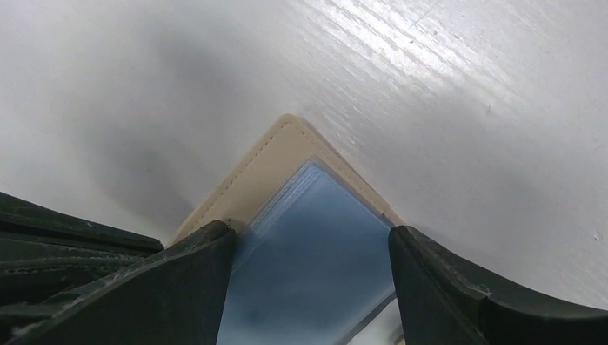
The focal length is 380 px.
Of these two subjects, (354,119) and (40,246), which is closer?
(40,246)

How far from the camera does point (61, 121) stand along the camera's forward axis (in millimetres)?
205

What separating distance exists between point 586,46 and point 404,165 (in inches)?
2.96

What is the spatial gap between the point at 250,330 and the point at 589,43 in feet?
0.55

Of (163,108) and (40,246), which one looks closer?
(40,246)

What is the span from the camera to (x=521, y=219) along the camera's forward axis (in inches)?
5.59

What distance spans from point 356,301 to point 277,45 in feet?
0.37

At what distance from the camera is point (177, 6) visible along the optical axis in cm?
17.3

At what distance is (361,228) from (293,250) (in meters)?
0.03

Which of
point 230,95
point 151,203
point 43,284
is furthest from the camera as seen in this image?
point 151,203

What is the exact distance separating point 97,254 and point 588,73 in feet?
0.58

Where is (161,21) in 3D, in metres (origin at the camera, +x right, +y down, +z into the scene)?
(-0.066, -0.070, 0.177)

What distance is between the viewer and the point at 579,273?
0.453ft

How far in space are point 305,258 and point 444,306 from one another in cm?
7.3

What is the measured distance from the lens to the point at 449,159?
0.15 meters

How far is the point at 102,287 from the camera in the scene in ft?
0.27

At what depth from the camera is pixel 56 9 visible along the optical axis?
0.19 m

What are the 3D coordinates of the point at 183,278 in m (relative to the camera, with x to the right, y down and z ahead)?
(-0.030, 0.026, 0.094)

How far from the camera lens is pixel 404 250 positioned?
125mm

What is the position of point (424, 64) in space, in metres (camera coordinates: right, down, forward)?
(0.047, -0.042, 0.145)

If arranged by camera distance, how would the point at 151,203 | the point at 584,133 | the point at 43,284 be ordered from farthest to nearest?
the point at 151,203 → the point at 584,133 → the point at 43,284

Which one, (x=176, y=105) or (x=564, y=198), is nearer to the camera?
(x=564, y=198)

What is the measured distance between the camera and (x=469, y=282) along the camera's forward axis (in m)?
0.08
